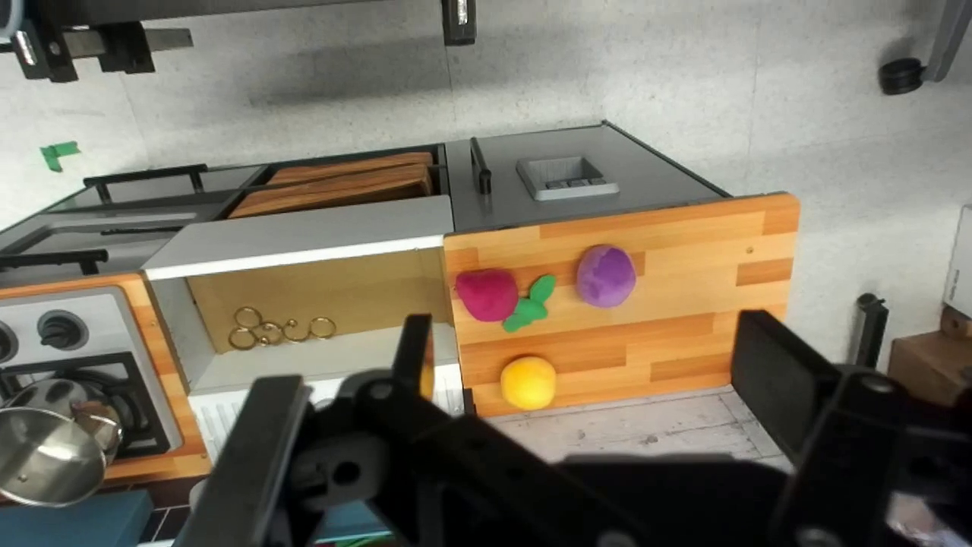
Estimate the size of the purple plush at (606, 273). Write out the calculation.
True size ≈ 6.8 cm
Endpoints: (606, 245), (606, 307)
Size in pixels = 307 − 245 = 62 px
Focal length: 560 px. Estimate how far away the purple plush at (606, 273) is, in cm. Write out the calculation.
Depth = focal length × true size ÷ size in pixels = 560 × 6.8 ÷ 62 = 61.4 cm
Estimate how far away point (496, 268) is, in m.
0.62
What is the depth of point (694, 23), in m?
1.08
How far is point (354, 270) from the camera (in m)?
0.70
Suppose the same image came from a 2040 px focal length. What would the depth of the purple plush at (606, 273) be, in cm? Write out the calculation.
Depth = focal length × true size ÷ size in pixels = 2040 × 6.8 ÷ 62 = 223.7 cm
